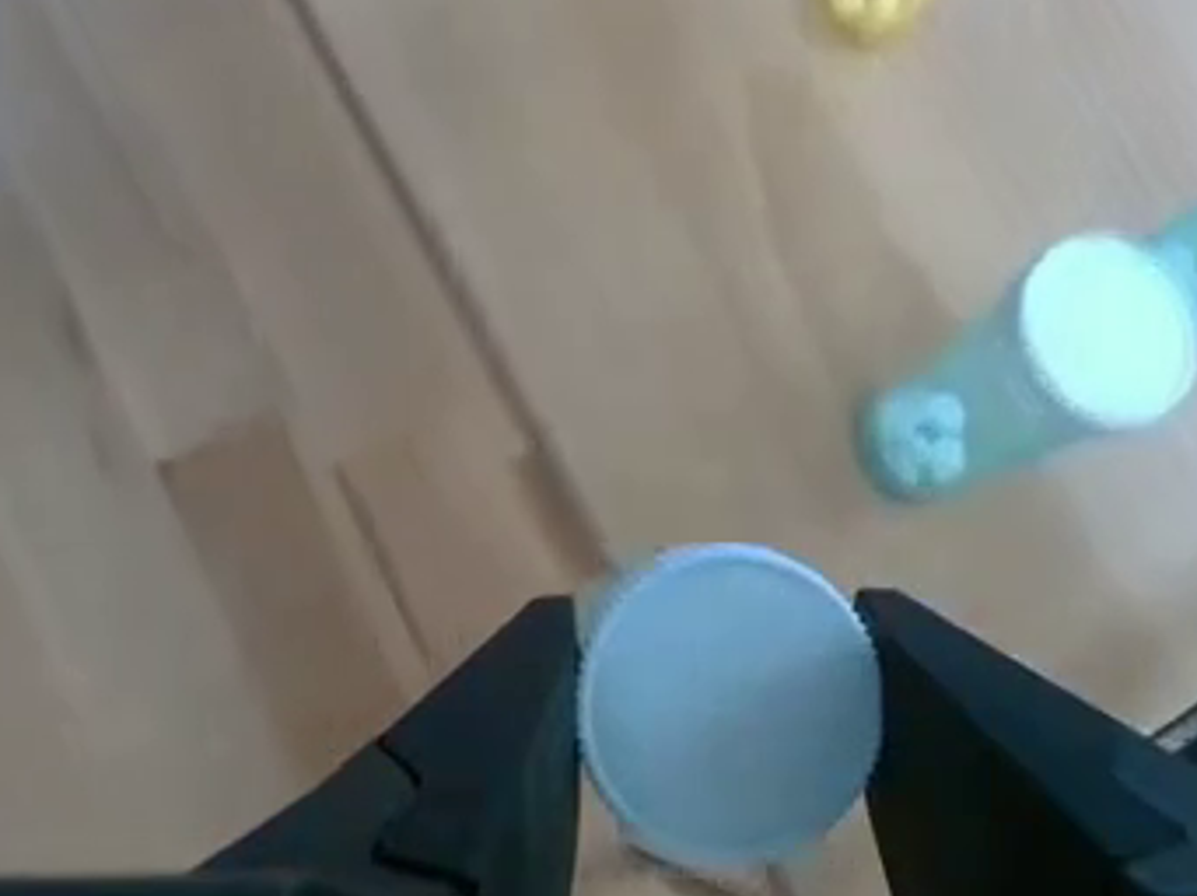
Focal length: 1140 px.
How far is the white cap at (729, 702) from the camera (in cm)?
9.3
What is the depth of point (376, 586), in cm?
32.6
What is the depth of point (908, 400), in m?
0.197
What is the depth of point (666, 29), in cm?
21.7
